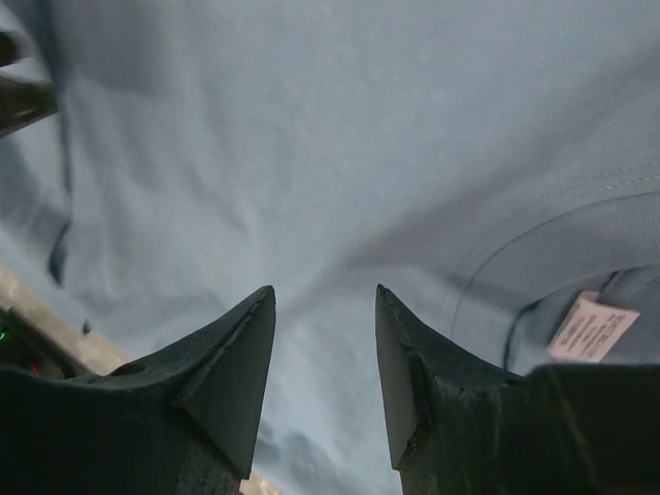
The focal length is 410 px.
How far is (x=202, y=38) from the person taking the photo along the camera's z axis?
0.180m

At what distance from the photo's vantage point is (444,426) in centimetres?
5.2

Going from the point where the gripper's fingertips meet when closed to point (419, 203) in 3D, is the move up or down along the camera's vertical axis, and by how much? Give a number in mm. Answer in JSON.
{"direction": "up", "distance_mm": 35}

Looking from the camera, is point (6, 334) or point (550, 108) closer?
point (550, 108)

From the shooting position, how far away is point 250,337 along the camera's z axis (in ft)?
0.354

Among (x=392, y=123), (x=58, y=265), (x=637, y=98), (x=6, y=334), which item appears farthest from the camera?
(x=6, y=334)

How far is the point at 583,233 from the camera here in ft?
0.438

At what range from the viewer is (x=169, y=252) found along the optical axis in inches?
10.14

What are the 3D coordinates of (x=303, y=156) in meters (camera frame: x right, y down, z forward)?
(-0.015, -0.039, 0.177)

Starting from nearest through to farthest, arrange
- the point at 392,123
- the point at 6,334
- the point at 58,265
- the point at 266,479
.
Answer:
1. the point at 392,123
2. the point at 266,479
3. the point at 58,265
4. the point at 6,334

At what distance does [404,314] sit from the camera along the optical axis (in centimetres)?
11.3

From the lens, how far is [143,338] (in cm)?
32.4

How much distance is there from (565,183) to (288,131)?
0.110 meters

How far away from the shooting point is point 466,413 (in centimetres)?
4.6

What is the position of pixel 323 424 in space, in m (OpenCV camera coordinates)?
(-0.009, 0.109, 0.248)

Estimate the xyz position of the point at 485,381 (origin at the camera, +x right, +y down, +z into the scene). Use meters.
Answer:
(0.024, 0.022, 0.065)

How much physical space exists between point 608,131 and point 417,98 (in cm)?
6.1

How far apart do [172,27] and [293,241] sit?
114 millimetres

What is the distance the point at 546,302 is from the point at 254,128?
142 mm

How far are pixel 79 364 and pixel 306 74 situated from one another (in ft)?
1.370

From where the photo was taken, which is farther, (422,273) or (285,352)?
(285,352)

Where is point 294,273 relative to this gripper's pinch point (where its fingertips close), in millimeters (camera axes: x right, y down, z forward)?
(-17, -4, 59)

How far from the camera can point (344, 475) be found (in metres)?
0.258

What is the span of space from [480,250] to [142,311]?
10.15 inches

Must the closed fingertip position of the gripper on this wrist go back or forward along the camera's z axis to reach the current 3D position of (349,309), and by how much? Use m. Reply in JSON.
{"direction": "forward", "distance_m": 0.050}

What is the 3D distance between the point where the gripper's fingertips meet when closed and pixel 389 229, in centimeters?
4.2

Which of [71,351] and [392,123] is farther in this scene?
[71,351]
